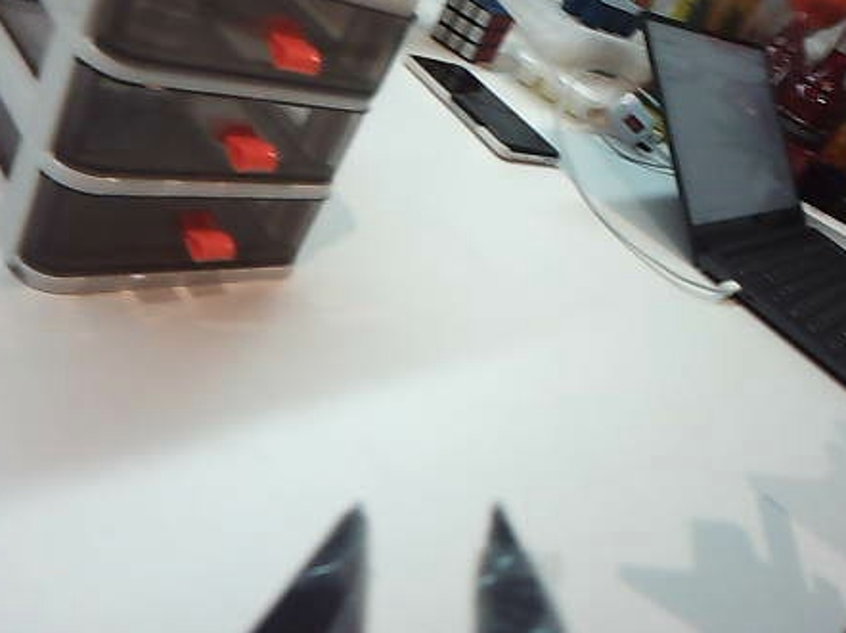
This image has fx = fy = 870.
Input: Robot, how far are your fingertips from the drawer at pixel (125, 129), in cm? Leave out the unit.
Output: 27.9
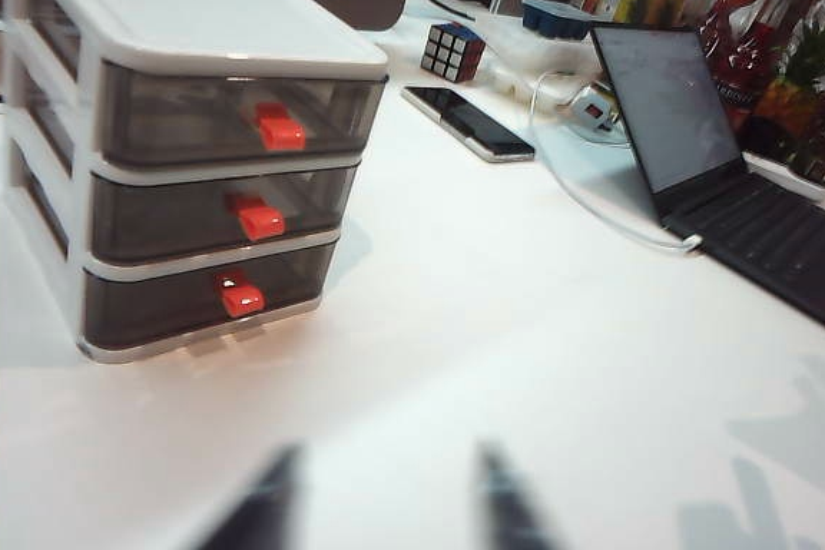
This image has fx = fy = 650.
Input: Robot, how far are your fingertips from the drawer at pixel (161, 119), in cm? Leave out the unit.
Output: 20.9
